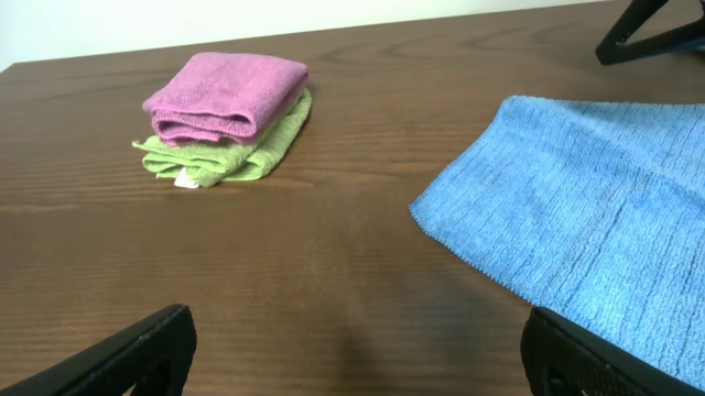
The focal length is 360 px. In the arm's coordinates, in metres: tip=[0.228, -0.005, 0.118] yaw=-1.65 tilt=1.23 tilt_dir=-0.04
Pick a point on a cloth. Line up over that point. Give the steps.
Cloth: at (596, 220)
Going straight down, the gripper lands: below the image
Gap right in the image: about 0.170 m
Gap up in the image: about 0.133 m
Image right, in the arm's axes = (cos(yaw), sin(yaw)) = (cos(-1.65), sin(-1.65)) = (-0.079, -0.997)
Image up, in the arm's axes = (-sin(yaw), cos(yaw)) = (0.997, -0.079)
Move = gap right * image right + gap up * image up = 0.170 * (-0.079, -0.997) + 0.133 * (0.997, -0.079) = (0.119, -0.180) m
New position = tip + move = (0.228, -0.005) + (0.119, -0.180) = (0.347, -0.185) m
Distance to move = sqrt(0.119^2 + (-0.180)^2) = 0.216 m
Lined up to begin with (within 0.02 m)? 0.216 >= 0.02, so no
